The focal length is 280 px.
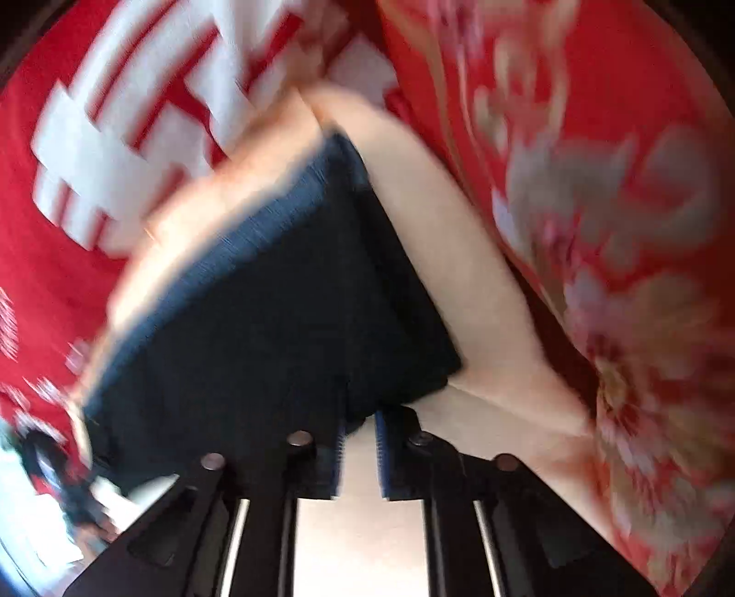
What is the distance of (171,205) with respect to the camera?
0.645 ft

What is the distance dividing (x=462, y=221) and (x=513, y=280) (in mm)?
36

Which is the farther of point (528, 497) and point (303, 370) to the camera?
point (303, 370)

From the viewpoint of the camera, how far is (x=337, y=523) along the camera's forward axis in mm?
125

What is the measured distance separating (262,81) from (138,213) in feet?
0.521

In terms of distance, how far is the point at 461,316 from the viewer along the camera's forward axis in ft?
0.398

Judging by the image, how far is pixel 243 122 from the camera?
158 mm

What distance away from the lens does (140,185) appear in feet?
0.537

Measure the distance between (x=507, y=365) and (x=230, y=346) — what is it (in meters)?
0.150

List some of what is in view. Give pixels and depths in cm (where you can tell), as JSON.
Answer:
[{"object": "pants", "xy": [275, 321], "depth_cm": 14.9}, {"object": "waistband", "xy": [257, 234]}, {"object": "red flowered fabric", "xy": [621, 230]}]

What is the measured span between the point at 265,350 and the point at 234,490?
0.092 m

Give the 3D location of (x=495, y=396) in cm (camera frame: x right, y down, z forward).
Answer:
(6.1, 3.7, 11.7)

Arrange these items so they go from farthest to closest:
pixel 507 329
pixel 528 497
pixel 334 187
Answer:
pixel 334 187
pixel 507 329
pixel 528 497

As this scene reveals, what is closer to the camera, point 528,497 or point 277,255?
point 528,497

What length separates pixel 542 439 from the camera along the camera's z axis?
0.358 ft

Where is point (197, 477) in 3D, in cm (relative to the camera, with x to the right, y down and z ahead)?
(-4.6, 4.5, 6.1)

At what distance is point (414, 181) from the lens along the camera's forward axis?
0.132 meters

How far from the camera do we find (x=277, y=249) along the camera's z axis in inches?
6.02
